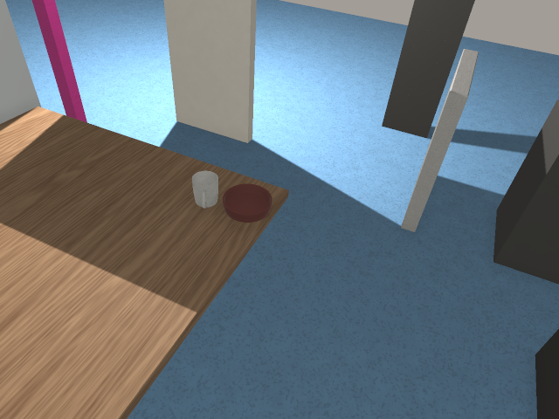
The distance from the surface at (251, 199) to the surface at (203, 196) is 15.9 centimeters.
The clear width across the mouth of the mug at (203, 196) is 6.7 centimeters.
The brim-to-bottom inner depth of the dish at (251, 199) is 2.8 centimeters.
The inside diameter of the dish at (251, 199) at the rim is 13.4 centimeters.
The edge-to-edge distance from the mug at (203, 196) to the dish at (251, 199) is 1.7 centimeters.
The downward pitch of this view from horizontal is 41 deg.
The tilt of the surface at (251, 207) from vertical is 90 deg.
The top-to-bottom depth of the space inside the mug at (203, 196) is 7.4 centimeters.
